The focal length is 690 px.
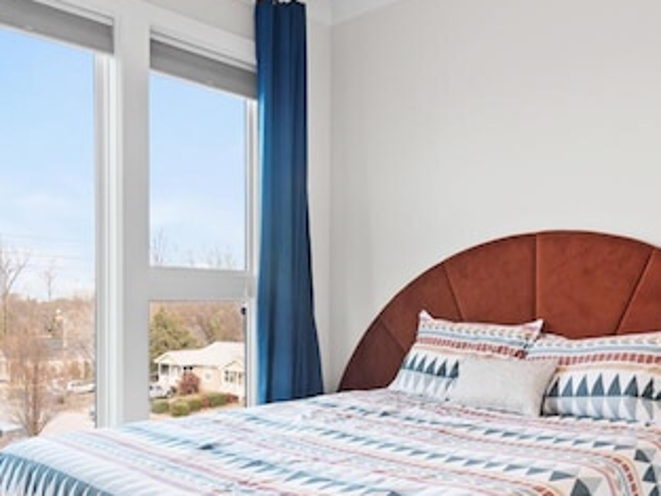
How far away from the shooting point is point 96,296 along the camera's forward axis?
3201mm

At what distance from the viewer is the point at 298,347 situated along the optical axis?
3.86m

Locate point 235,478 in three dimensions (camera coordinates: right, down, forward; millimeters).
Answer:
(-254, 614, 1759)

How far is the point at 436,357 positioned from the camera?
10.5ft

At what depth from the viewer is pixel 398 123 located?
157 inches

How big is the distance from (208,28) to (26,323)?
176 cm

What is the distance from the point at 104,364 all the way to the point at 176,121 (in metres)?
1.31

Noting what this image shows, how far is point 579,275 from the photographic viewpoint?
10.4ft

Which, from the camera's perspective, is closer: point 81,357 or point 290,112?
point 81,357

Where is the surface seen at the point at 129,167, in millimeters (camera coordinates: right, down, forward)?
(-951, -364, 3296)

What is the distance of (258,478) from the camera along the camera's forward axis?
1764 millimetres

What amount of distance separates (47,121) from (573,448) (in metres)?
2.57

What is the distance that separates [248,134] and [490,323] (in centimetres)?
172

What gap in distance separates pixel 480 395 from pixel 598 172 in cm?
117

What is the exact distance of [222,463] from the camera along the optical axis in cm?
191

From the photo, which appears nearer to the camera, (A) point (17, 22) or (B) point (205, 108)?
(A) point (17, 22)

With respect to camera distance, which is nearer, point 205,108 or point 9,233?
point 9,233

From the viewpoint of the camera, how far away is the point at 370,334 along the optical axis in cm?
393

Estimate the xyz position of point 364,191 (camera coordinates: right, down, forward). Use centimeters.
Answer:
(19, -31, 412)

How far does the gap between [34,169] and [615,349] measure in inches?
102

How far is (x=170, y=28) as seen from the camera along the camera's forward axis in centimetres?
352
